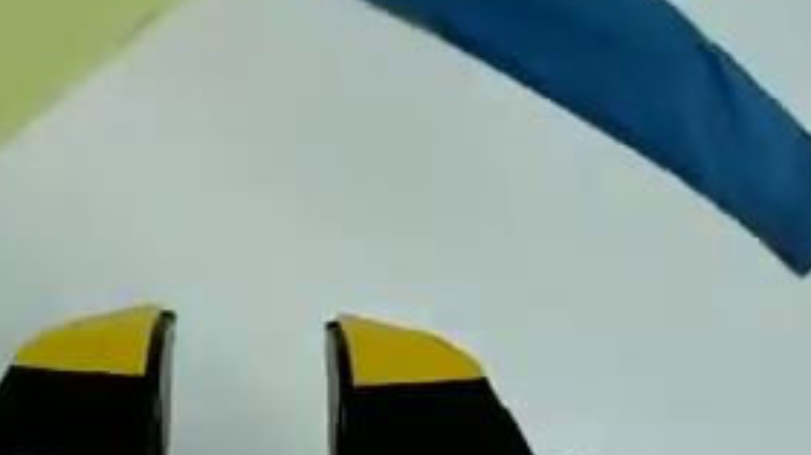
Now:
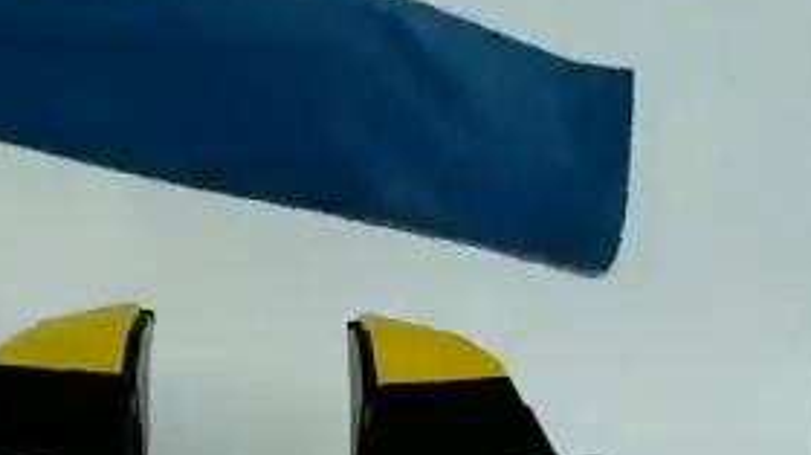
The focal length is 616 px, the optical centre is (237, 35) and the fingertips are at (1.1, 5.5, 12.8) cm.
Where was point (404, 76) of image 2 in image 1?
[712, 95]
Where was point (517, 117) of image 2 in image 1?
[770, 150]
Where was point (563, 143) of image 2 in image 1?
[794, 180]
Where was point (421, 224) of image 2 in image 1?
[714, 197]
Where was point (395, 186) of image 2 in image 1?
[703, 167]
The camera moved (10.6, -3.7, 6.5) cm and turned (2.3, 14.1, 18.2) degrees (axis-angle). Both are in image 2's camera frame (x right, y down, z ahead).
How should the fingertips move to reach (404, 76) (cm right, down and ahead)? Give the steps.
In image 1: (712, 95)
Lens distortion: too large to triangulate
Estimated depth ≈ 20.7 cm
Right of the camera = (x - centre x) × depth / focal length = (404 - 237) × 20.7 / 616 = 5.6 cm
Down from the camera = (y - centre y) × depth / focal length = (76 - 35) × 20.7 / 616 = 1.4 cm
Offset = (right, down, depth) - fingertips = (5.6, 1.4, 20.7) - (1.1, 5.5, 12.8) = (4.5, -4.1, 7.9) cm
Would the fingertips close on that exact spot? no
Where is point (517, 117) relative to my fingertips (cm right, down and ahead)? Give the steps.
In image 1: (770, 150)
Lens distortion: too large to triangulate
Estimated depth ≈ 19.6 cm
Right of the camera ≈ 9.6 cm
Down from the camera ≈ 2.8 cm
Offset = (right, down, depth) - fingertips = (9.6, 2.8, 19.6) - (1.1, 5.5, 12.8) = (8.5, -2.7, 6.8) cm
Would the fingertips close on that exact spot? no
